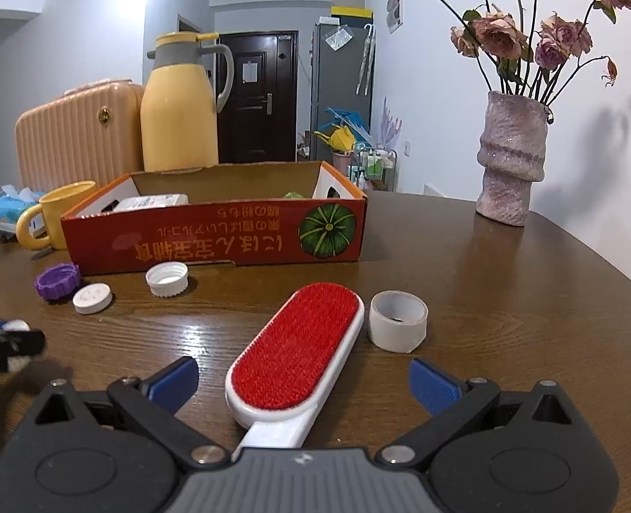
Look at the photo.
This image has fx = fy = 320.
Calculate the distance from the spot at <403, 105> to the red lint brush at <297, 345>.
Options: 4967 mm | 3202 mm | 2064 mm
2064 mm
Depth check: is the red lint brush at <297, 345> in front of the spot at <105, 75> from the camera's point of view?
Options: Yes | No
Yes
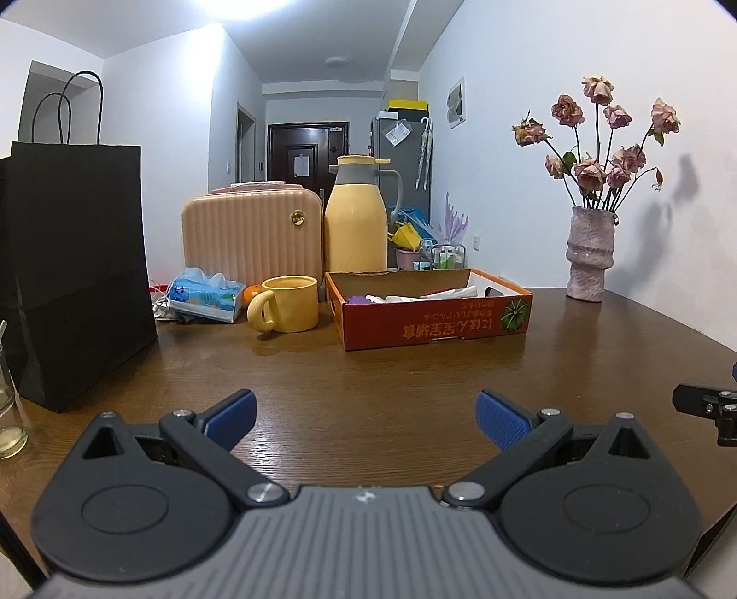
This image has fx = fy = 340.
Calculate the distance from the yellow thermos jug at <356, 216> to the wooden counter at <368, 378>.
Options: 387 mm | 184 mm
387 mm
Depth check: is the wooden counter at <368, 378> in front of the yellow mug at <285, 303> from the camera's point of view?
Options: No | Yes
Yes
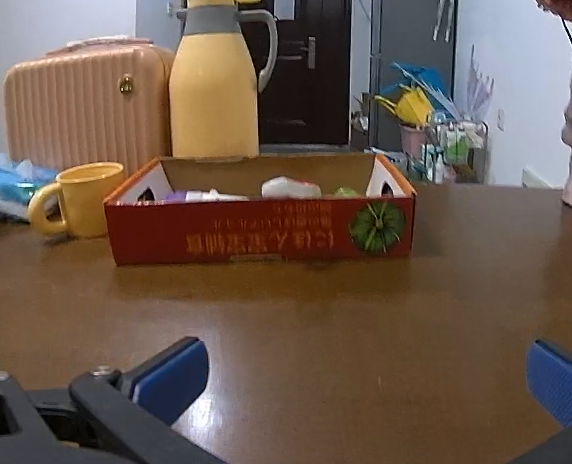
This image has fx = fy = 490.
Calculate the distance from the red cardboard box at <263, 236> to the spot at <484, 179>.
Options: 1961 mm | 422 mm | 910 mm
1961 mm
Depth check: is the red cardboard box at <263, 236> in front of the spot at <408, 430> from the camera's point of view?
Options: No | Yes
No
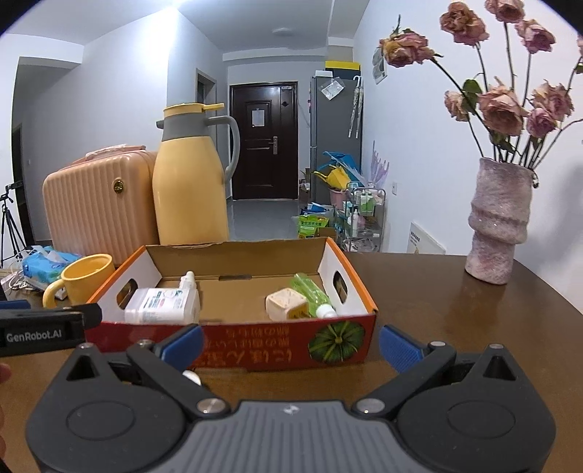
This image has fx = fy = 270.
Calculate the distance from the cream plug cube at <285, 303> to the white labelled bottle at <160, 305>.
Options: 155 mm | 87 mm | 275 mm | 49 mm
155 mm
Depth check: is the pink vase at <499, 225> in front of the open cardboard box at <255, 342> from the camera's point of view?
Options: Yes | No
No
